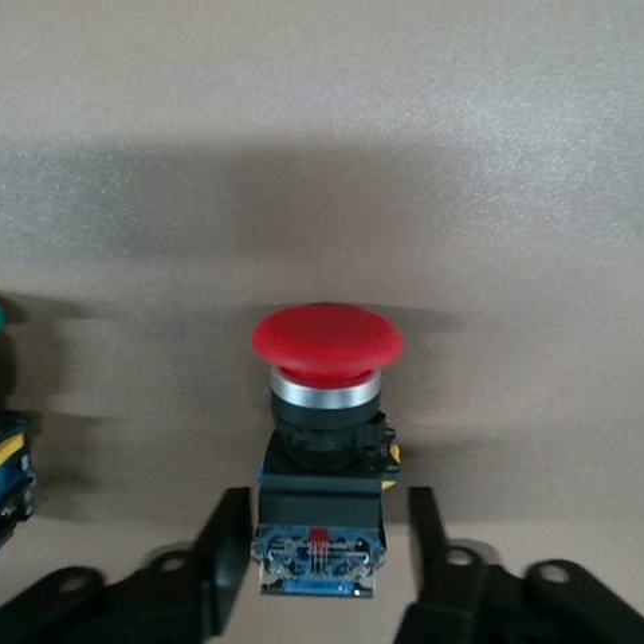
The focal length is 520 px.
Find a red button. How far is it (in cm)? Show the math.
Position in the image: (325, 345)
Opposite edges: (252, 346), (401, 346)
Apparent span = 401 - 252 = 149 px
True span ≈ 3.8 cm
Distance from the camera = focal length · true span / apparent span = 520 · 3.8 / 149 = 13.3 cm
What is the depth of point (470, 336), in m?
0.15
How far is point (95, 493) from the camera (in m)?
0.17
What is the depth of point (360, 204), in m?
0.14
